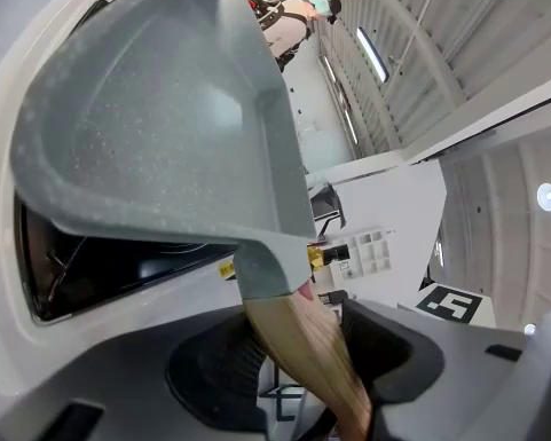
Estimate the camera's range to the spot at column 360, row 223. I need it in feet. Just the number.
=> 11.0
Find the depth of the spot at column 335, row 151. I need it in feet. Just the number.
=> 17.4
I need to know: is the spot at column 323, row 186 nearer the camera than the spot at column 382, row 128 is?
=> yes
